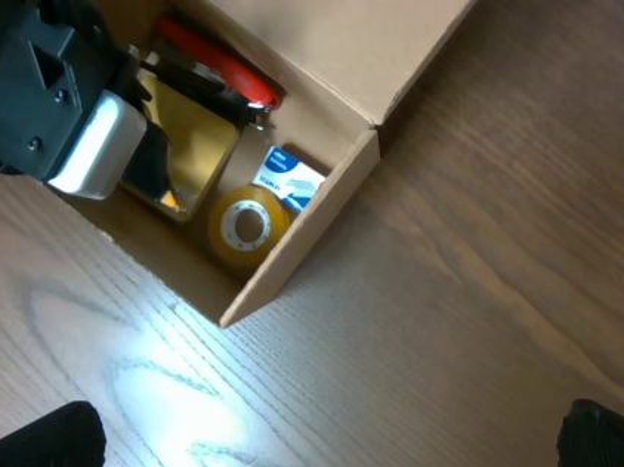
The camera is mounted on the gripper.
With the photo rotated by one half turn, is the tape roll to the left or right of the flap lid?
=> Right
A graduated filter darkens the photo progressively toward its top edge. Which of the flap lid or the tape roll gets darkened more?
=> The flap lid
Suppose a robot labels objects in order along a horizontal pass, and the flap lid gets a later label than the tape roll. Did it start at the right or left?
=> Left
